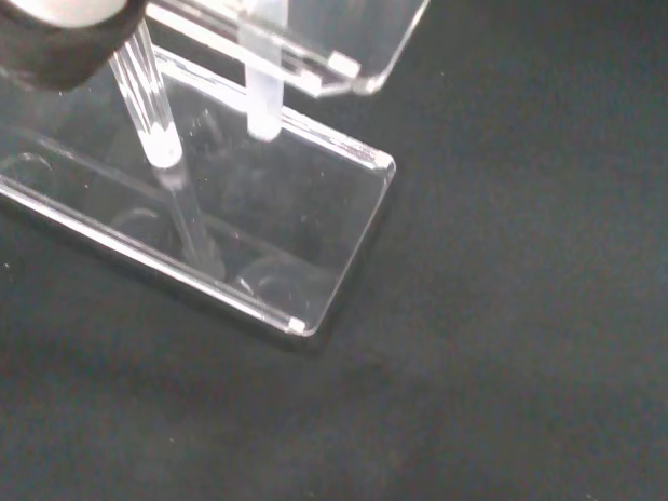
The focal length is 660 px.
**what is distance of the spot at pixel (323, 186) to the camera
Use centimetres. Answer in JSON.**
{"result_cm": 31.0}

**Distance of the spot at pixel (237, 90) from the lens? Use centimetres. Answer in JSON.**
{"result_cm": 32.5}

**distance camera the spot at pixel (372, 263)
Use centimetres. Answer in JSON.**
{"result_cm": 30.0}

